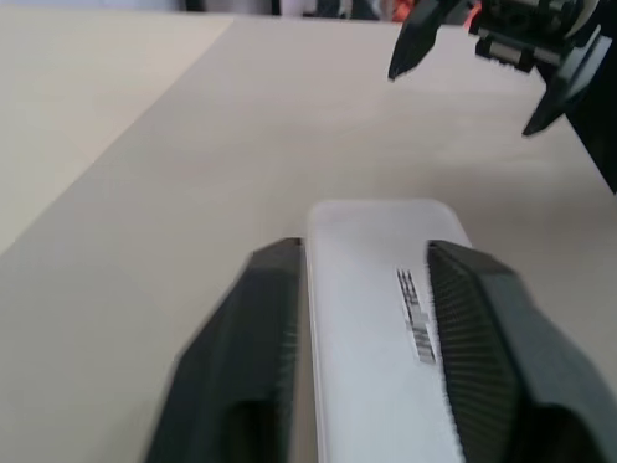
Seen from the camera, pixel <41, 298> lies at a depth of 25.8 cm.
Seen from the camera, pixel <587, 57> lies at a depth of 25.3 cm.
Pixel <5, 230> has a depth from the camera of 30.6 cm.
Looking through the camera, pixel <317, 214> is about 30.0 cm away.
